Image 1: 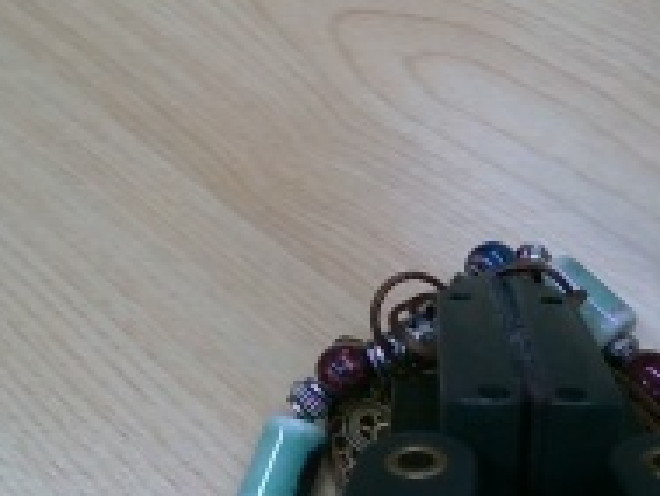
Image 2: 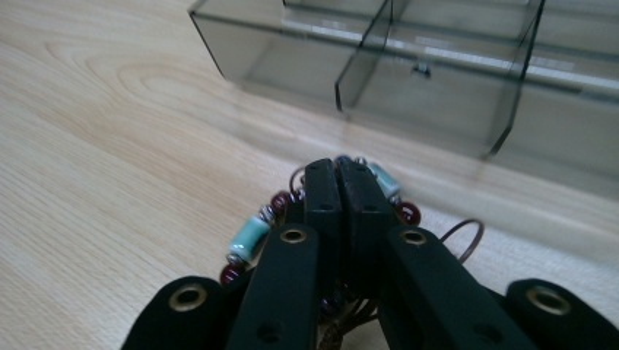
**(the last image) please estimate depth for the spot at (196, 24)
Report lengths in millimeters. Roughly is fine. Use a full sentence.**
From the lens, the spot at (196, 24) is about 123 mm away.

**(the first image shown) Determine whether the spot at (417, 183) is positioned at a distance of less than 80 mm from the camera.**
No.

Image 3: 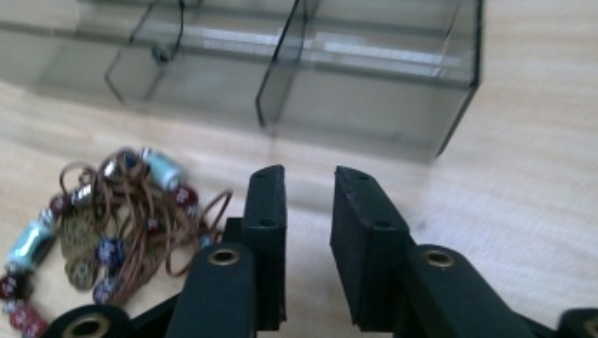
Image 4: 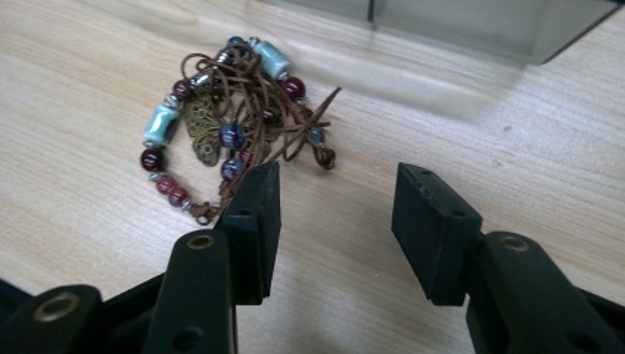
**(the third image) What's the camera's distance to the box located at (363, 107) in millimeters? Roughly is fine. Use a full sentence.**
The depth at the box located at (363, 107) is 155 mm.

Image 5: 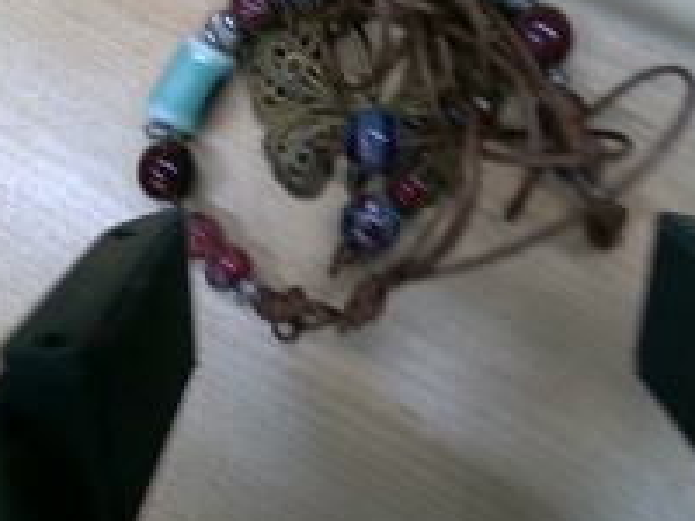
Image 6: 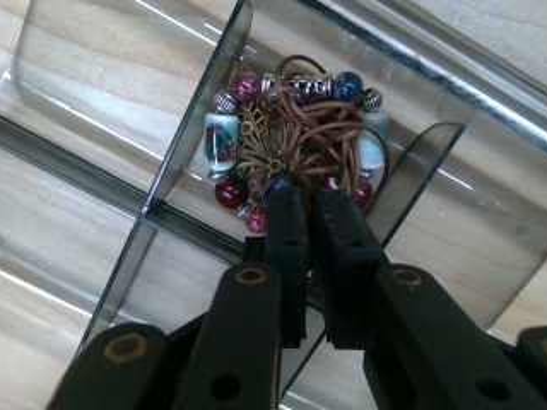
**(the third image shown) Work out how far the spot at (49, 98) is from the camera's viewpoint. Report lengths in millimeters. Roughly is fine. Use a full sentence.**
In camera coordinates, the spot at (49, 98) has a depth of 169 mm.

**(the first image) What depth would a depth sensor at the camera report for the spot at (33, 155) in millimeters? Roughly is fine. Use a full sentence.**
The spot at (33, 155) appears at a camera distance of 164 mm.

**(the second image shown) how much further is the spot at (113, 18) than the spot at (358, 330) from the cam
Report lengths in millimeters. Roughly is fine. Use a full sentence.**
The extra depth of the spot at (113, 18) over the spot at (358, 330) is 131 mm.

